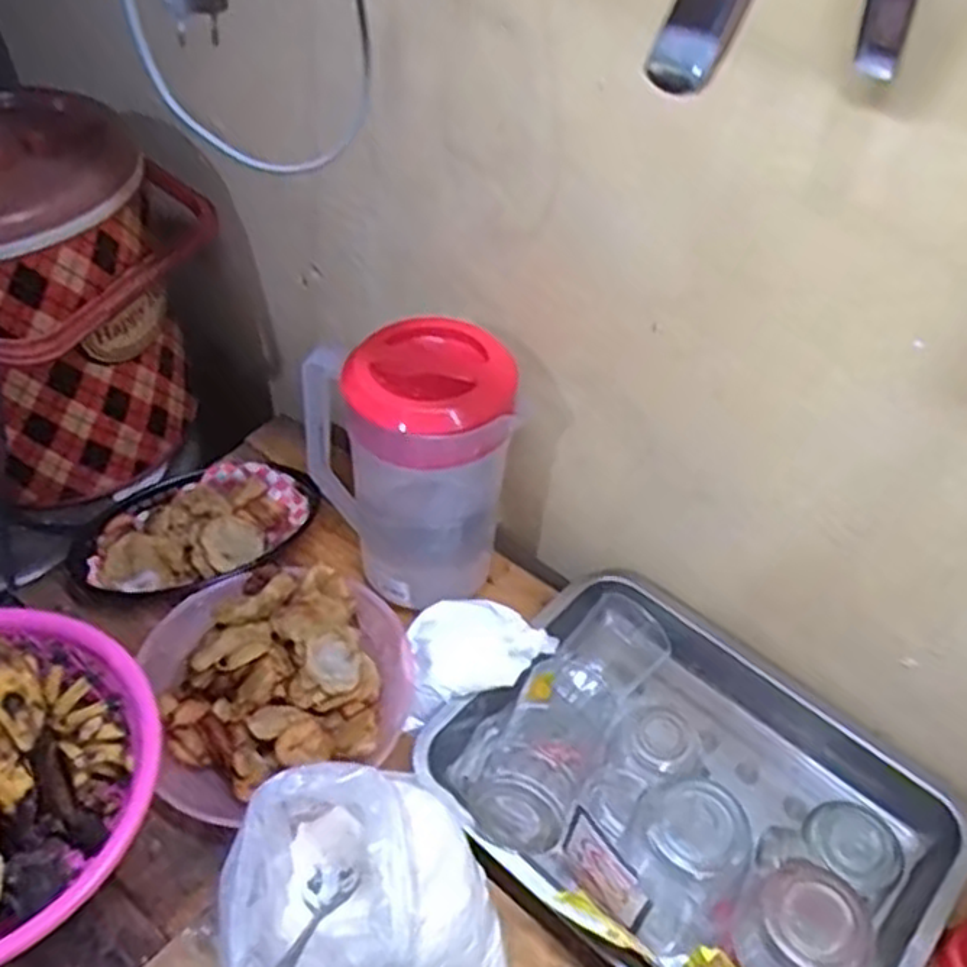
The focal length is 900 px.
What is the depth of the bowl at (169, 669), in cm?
69.9
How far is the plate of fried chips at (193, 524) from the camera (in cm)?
80.3
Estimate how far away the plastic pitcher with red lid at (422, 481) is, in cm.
73.9
